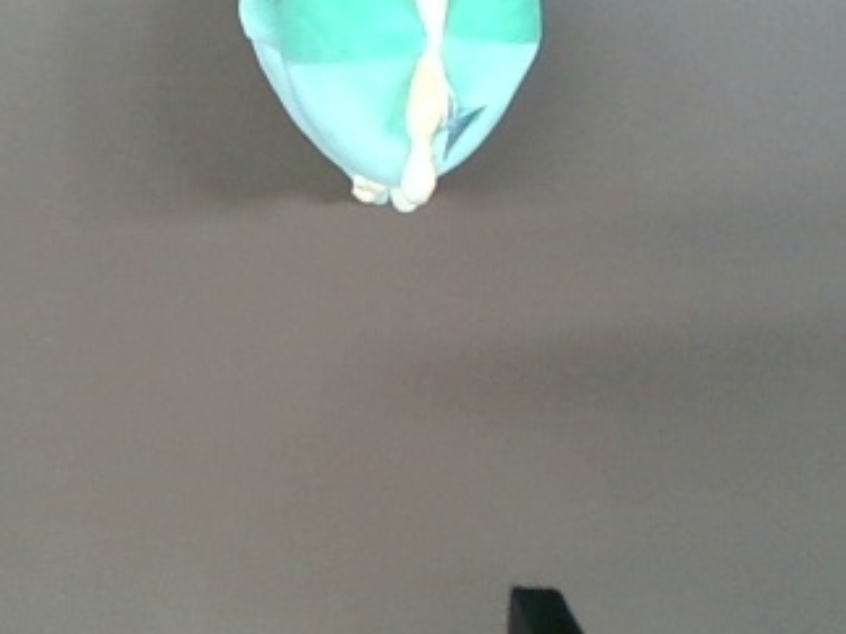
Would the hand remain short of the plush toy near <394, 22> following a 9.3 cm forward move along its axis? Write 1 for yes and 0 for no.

1

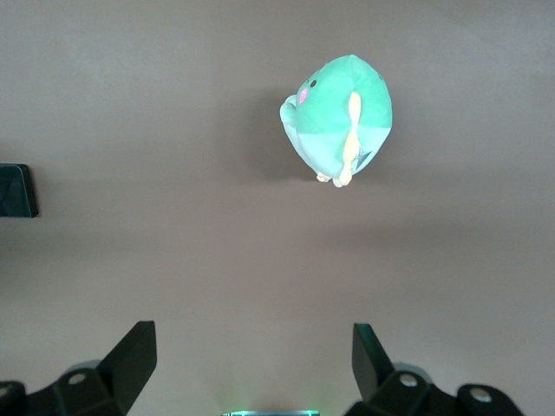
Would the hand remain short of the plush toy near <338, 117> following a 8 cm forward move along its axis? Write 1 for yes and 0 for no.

1

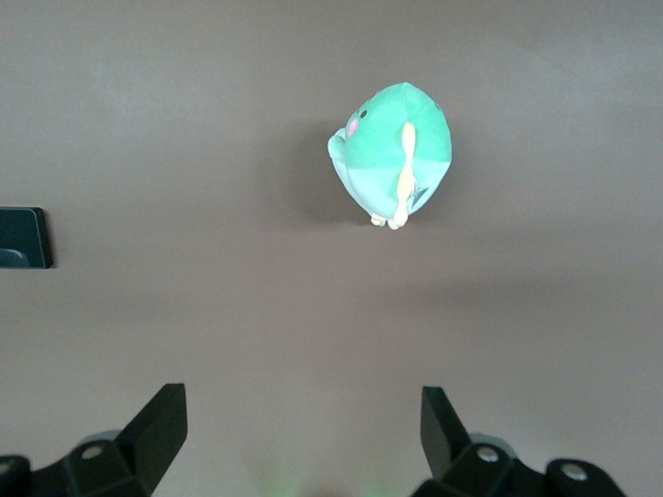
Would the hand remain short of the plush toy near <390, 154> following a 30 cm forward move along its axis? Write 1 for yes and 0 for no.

0

